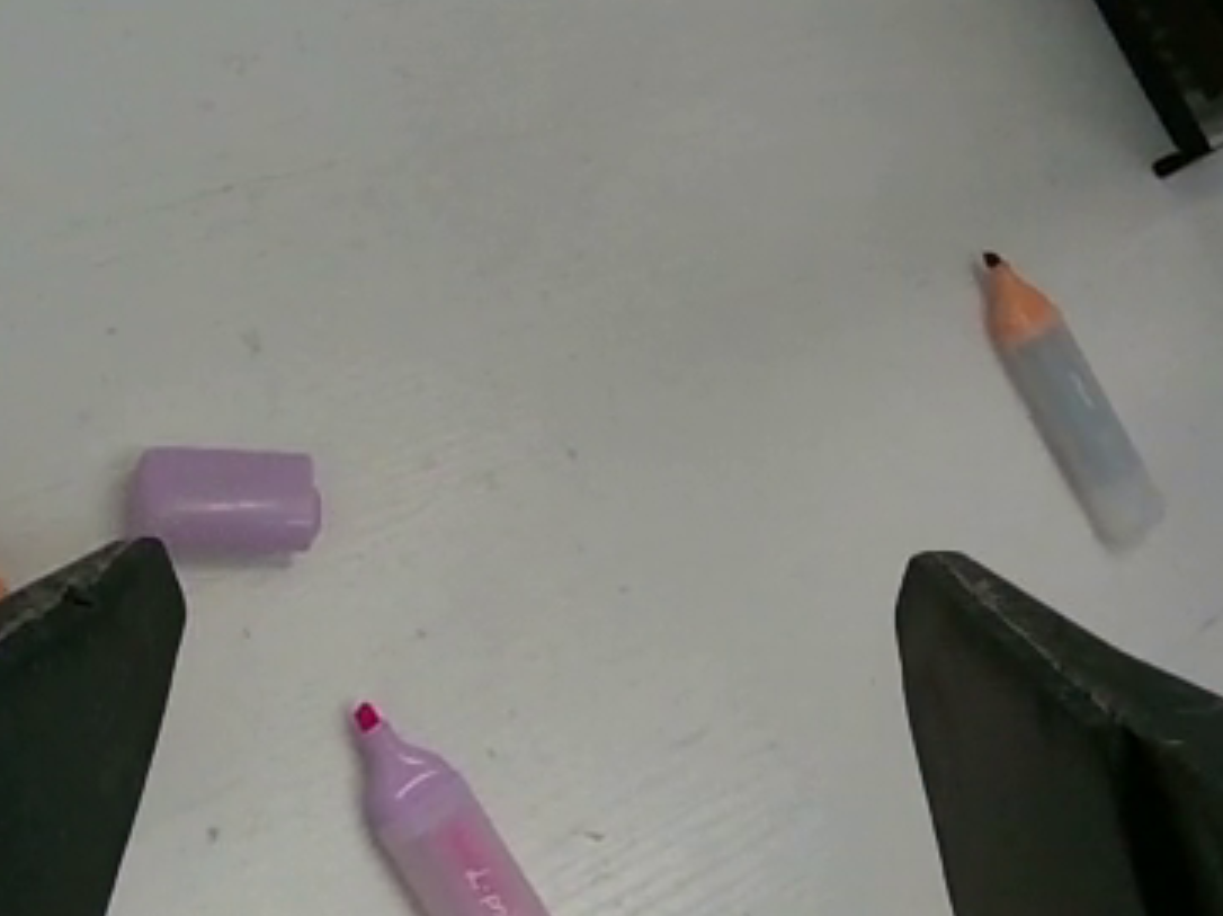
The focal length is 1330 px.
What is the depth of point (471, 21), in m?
0.384
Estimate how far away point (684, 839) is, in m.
0.344
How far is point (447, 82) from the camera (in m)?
0.376
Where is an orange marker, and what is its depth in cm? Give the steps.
Pixel: (1082, 430)
Endpoints: (985, 255), (1140, 535)
Size in pixels = √((1140 - 985)² + (535 - 255)²) = 320 px
Real size ≈ 10.5 cm
Distance = focal length · real size / size in pixels = 1330 · 10.5 / 320 = 43.6 cm
